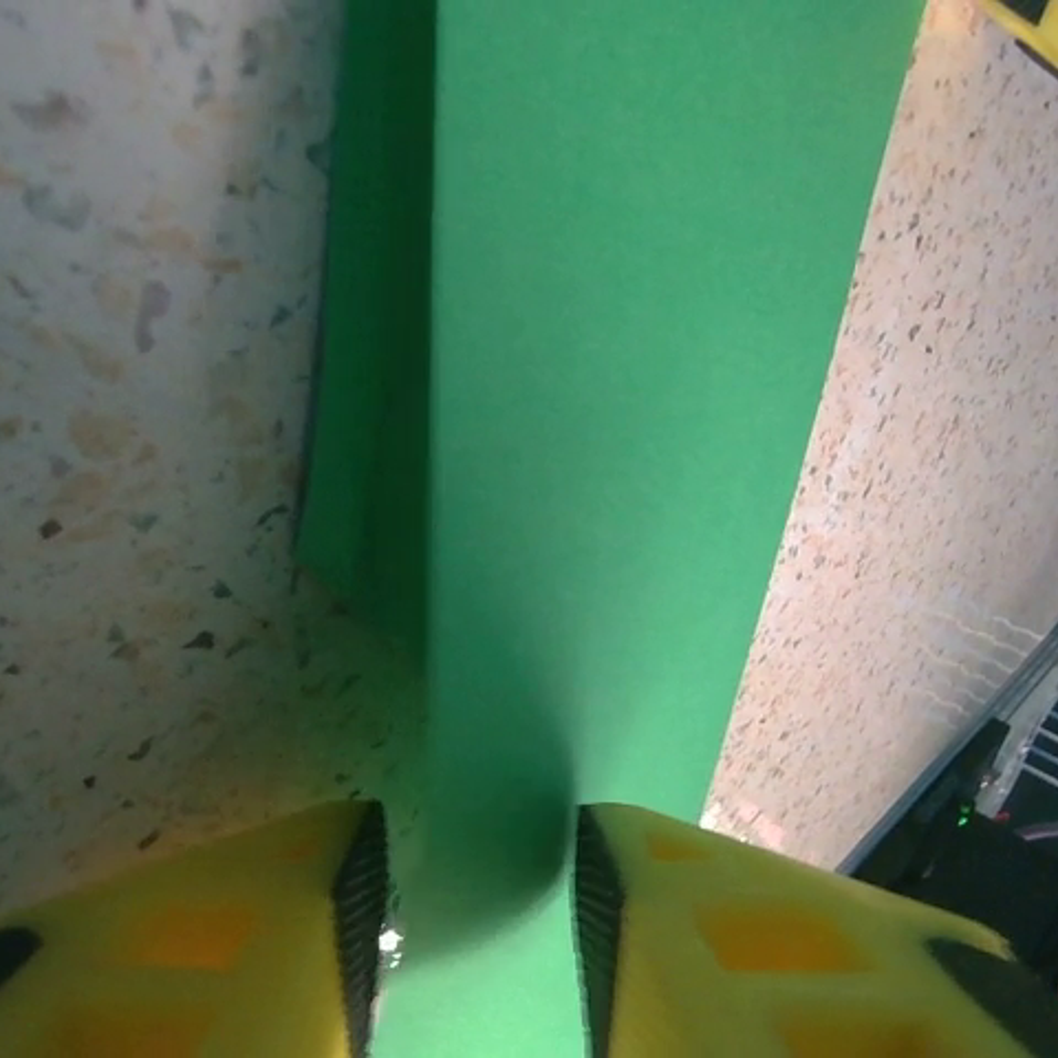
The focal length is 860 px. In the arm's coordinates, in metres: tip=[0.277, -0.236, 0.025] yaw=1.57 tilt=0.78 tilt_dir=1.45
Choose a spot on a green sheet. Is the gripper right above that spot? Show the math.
Green sheet: pixel (655, 166)
Where the gripper would land: (418, 790)
Gap right in the picture ≈ 0.034 m
Gap up in the picture ≈ 0.064 m
Picture right, in the arm's axes = (cos(yaw), sin(yaw)) = (cos(1.57), sin(1.57)) = (0.001, 1.000)
Picture up, in the arm's axes = (-sin(yaw), cos(yaw)) = (-1.000, 0.001)
Move = gap right × picture right + gap up × picture up = 0.034 × (0.001, 1.000) + 0.064 × (-1.000, 0.001) = (-0.064, 0.034) m
Target = tip + move = (0.277, -0.236) + (-0.064, 0.034) = (0.213, -0.202) m
Distance to move = √((-0.064)² + 0.034²) = 0.072 m
Lined up (within 0.02 m)? 0.072 ≥ 0.02, so no
